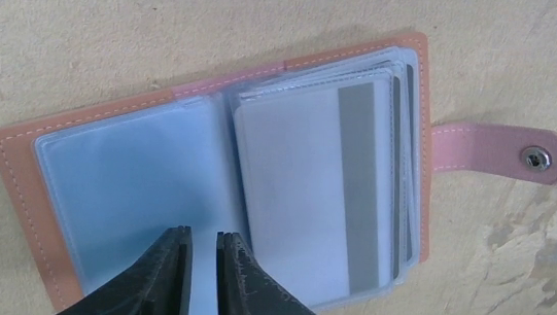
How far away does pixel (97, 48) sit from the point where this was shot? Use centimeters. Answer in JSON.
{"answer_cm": 13.4}
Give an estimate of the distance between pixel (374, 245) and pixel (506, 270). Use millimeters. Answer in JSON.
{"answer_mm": 110}
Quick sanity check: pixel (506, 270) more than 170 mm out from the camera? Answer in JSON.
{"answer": true}
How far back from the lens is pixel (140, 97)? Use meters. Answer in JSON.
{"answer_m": 0.140}
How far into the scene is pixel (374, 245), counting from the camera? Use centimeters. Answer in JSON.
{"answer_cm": 17.9}
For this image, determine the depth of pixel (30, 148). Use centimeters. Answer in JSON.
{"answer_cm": 13.0}
